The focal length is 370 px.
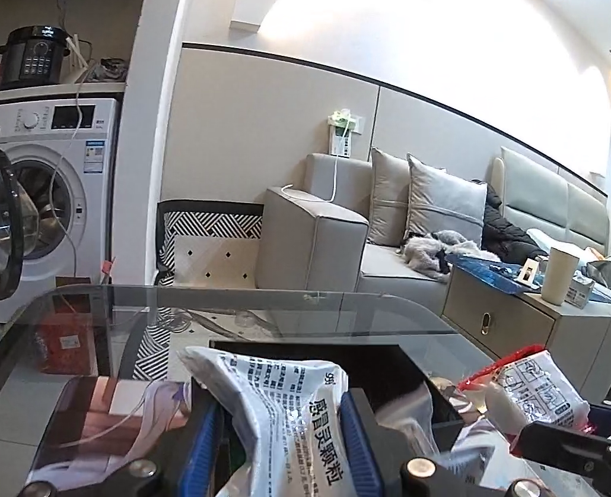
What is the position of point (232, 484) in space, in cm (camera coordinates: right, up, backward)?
(-1.9, -6.3, -8.2)

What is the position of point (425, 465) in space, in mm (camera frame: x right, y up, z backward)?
(29, -50, -71)

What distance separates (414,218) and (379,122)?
62.2 centimetres

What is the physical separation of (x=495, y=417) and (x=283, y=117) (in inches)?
68.56

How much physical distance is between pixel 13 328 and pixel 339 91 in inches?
69.45

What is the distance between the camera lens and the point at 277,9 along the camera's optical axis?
159.4cm

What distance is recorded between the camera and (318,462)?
95 millimetres

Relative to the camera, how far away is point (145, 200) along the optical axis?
3.763ft

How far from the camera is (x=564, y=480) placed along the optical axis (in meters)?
0.239

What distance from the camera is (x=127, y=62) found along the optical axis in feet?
3.540

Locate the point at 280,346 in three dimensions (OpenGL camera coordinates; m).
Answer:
(-0.020, -0.080, -0.291)

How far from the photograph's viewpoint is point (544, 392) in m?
0.146

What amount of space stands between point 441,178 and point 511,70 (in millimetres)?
1394

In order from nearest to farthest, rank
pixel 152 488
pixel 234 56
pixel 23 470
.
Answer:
1. pixel 152 488
2. pixel 23 470
3. pixel 234 56

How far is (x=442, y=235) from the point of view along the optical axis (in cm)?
149.1

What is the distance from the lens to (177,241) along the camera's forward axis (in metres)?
1.691

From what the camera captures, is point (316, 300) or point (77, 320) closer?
point (77, 320)

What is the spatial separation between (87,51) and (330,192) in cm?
128.6

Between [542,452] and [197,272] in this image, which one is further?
[197,272]

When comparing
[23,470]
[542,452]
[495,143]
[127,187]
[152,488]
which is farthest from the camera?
[495,143]

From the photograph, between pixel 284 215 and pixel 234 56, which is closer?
pixel 284 215

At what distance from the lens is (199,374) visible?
0.107m

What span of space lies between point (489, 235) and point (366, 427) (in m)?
1.887
